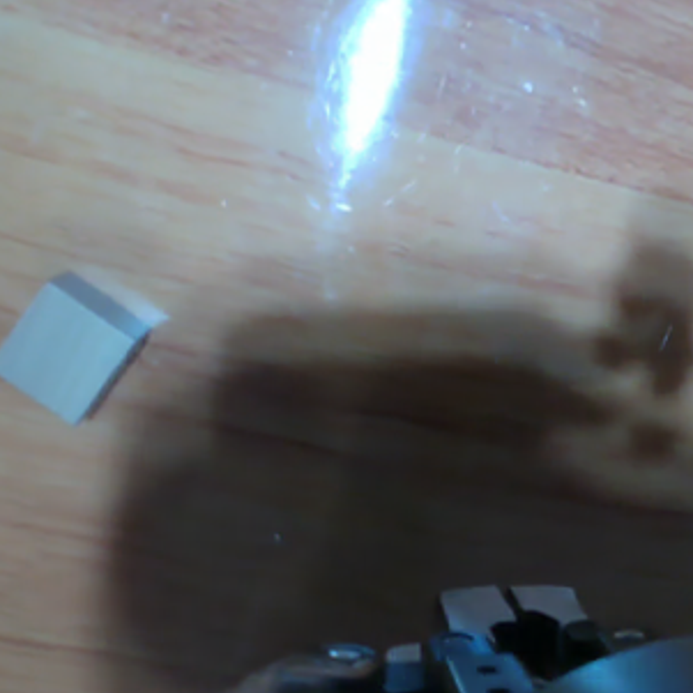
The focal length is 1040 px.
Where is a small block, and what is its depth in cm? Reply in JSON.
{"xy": [77, 337], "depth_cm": 28.5}
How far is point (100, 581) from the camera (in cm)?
32.9
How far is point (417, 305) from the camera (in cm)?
31.3
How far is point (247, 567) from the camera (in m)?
0.328
